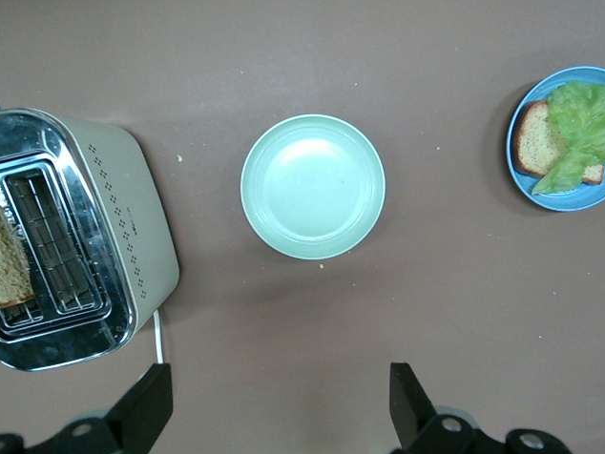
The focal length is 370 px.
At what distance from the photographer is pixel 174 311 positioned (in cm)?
55.5

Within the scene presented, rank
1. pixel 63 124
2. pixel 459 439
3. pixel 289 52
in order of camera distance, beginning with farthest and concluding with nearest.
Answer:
pixel 289 52 → pixel 63 124 → pixel 459 439

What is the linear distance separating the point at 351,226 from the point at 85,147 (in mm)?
338

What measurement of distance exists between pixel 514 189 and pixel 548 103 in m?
0.123

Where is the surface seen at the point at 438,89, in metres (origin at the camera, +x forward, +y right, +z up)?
(0.514, 0.190, 0.192)

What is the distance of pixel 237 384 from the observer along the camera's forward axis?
58.1cm

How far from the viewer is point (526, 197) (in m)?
0.546

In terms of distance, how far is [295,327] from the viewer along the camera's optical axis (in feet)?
1.862

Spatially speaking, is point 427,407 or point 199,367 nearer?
point 427,407

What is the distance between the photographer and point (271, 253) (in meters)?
0.545

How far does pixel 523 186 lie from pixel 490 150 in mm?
70

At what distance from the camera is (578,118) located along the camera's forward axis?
0.491 metres

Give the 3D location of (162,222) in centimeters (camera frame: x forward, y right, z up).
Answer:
(50.3, -19.0, 0.6)

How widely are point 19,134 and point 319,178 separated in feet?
1.107

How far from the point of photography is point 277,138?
50.4 cm

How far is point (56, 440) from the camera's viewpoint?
9.9 cm

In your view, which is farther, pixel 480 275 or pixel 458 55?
pixel 480 275

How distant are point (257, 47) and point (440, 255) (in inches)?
15.57

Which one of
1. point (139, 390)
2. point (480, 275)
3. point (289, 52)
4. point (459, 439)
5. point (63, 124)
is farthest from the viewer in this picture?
point (480, 275)

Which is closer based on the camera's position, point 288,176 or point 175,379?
point 288,176

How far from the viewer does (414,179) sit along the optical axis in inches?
21.05

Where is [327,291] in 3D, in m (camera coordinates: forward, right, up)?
(0.559, 0.038, -0.098)

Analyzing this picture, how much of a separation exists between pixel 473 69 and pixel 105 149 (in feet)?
1.586
